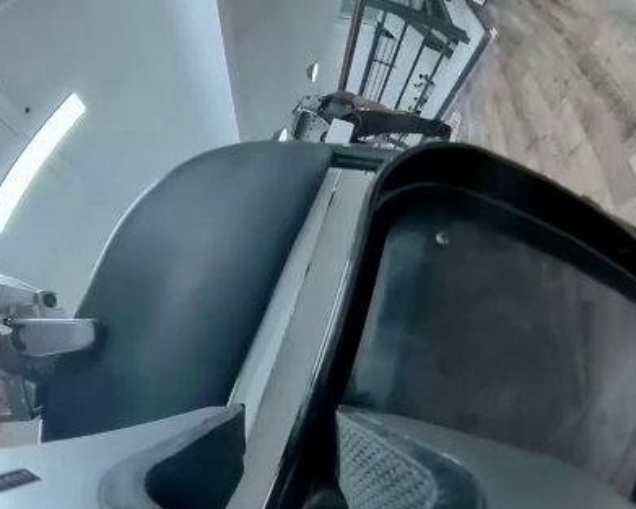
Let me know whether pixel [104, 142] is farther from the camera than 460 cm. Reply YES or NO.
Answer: NO.
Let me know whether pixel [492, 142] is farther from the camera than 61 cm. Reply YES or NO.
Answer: YES.
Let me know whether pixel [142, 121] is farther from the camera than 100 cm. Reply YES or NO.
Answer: YES.
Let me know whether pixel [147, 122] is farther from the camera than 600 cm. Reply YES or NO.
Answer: NO.
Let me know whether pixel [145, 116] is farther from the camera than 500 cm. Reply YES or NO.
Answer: NO.
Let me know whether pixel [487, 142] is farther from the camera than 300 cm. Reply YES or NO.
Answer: NO.
